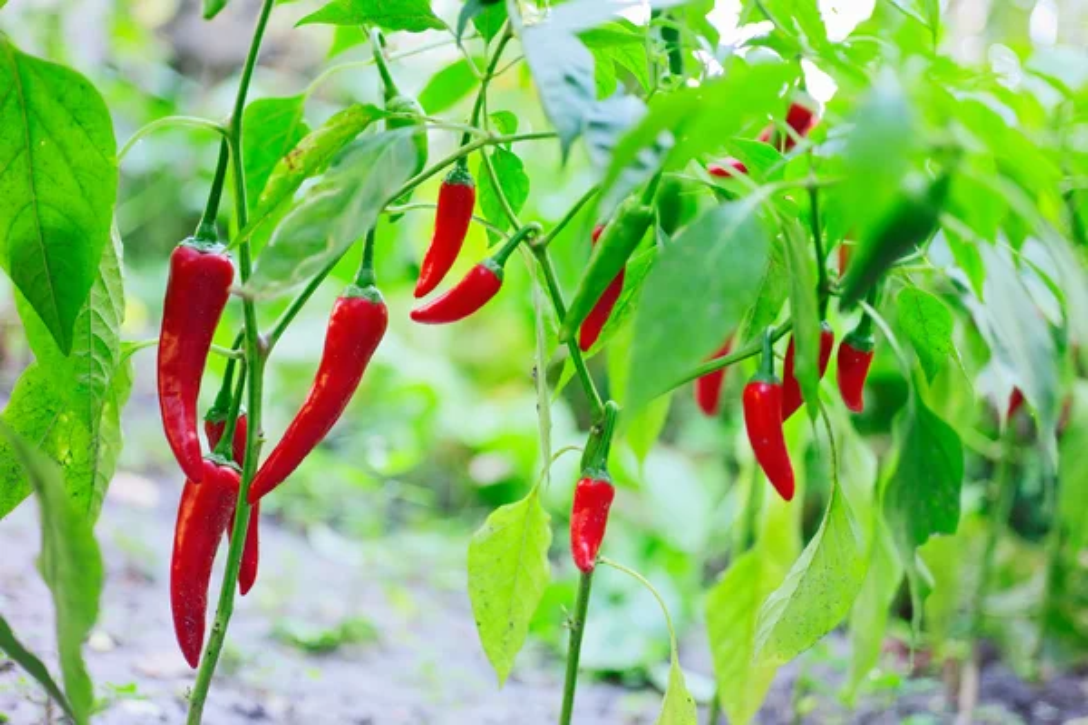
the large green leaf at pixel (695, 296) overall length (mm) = 74
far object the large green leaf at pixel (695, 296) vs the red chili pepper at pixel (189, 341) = red chili pepper
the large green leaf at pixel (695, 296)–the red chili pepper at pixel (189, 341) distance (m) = 0.236
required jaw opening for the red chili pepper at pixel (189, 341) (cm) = 2.0
